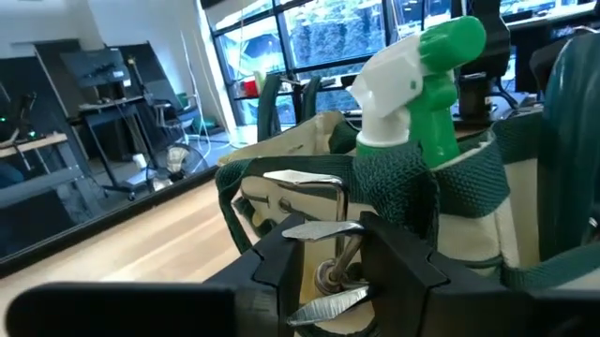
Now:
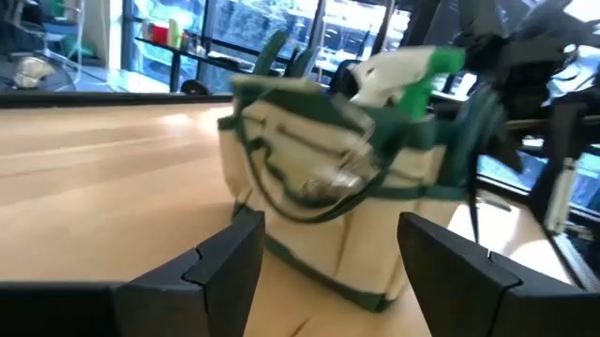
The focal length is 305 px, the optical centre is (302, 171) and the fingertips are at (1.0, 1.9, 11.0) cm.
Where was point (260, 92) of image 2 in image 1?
[240, 169]
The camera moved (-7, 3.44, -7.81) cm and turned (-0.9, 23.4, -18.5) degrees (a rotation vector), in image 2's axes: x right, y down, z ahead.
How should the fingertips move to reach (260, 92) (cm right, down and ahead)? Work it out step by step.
Same point in image 1: (240, 169)
Lens distortion: small
With the camera's turn undone = (240, 169) rotated by (0.9, -23.4, 18.5) degrees = (98, 117)
Parallax in x = 98 − 260 = -162 px
Pixels from centre = 98 − 302 = -204 px
Depth = (focal length × move right − pixels from centre × move ahead) / parallax = (305 × (-7) − (-204) × (-7.81)) / (-162) = (-2135 − 1593.24) / (-162) = -3728.24 / (-162) = 23.0 cm
Right of the camera = (x − centre x) × depth / focal length = (260 − 302) × 23.0 / 305 = -3.2 cm
Down from the camera = (y − centre y) × depth / focal length = (92 − 171) × 23.0 / 305 = -6.0 cm
Offset = (right, down, depth) − fingertips = (-3.2, -6.0, 23.0) − (1.0, 1.9, 11.0) = (-4.2, -7.9, 12.0) cm
Between the fingers? no
